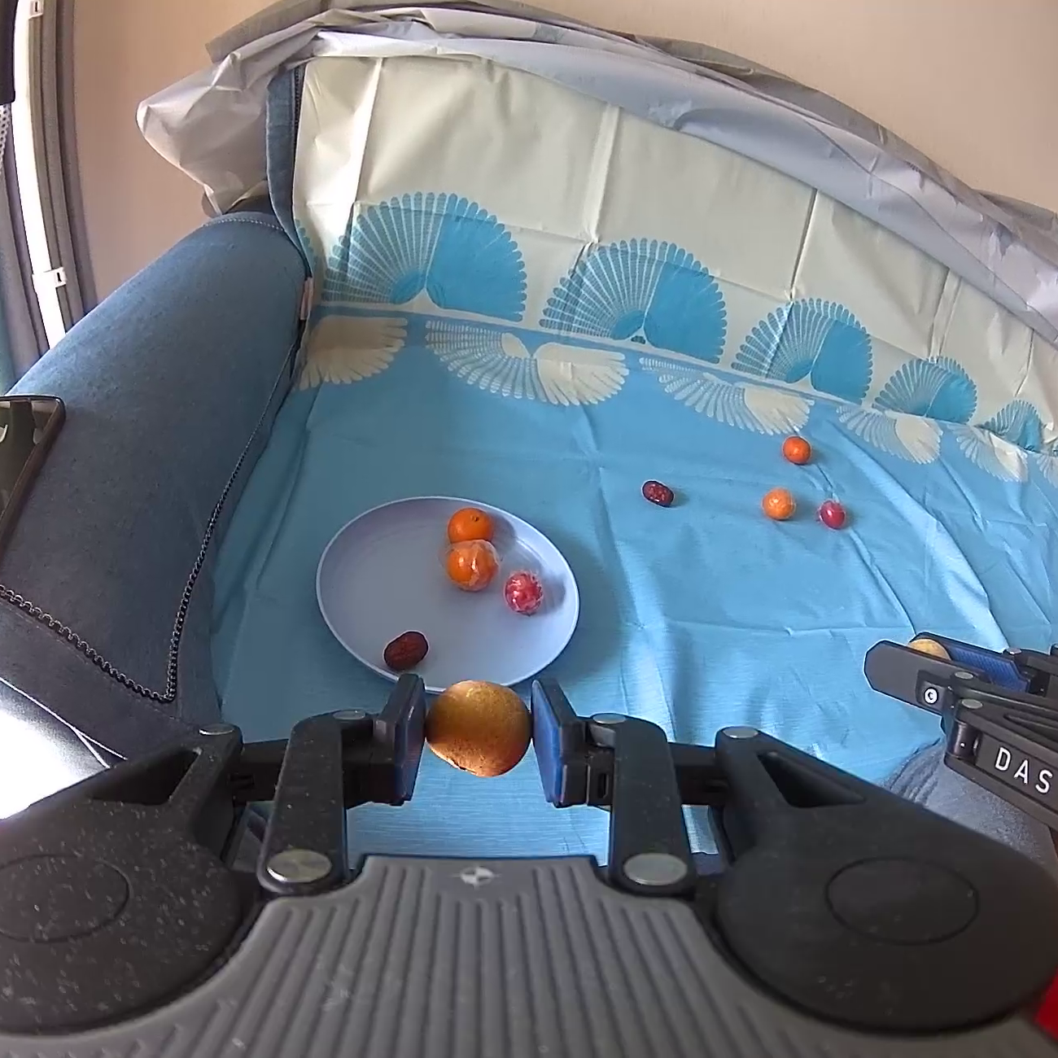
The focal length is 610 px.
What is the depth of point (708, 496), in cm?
63.4
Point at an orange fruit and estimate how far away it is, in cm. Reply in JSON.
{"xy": [474, 560], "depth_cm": 46.7}
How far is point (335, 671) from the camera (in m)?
0.406
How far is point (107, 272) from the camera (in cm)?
88.5
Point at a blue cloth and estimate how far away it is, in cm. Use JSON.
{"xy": [718, 615], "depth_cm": 50.6}
